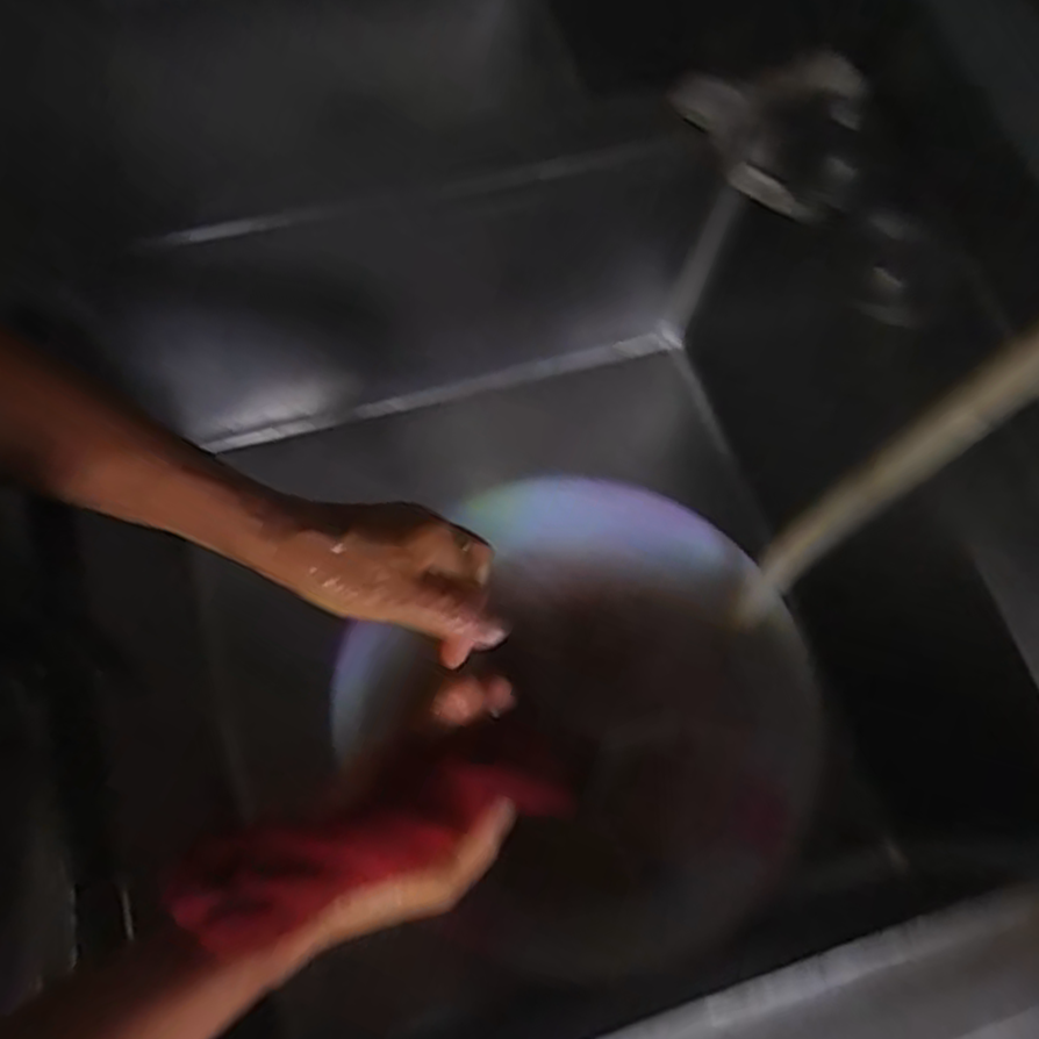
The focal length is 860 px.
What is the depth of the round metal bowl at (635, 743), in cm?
63.8
